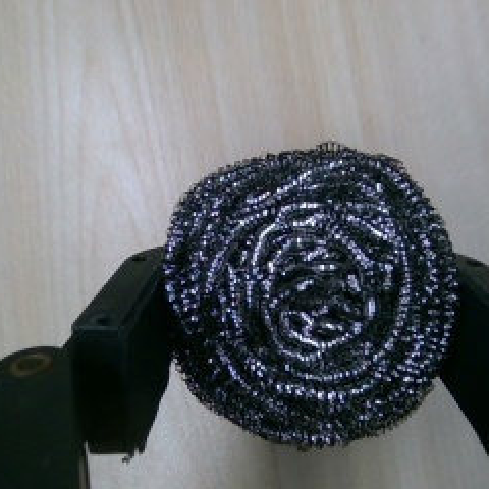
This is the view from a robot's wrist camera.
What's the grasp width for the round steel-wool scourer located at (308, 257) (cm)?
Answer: 4.4 centimetres
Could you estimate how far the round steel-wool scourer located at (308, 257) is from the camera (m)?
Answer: 0.065 metres
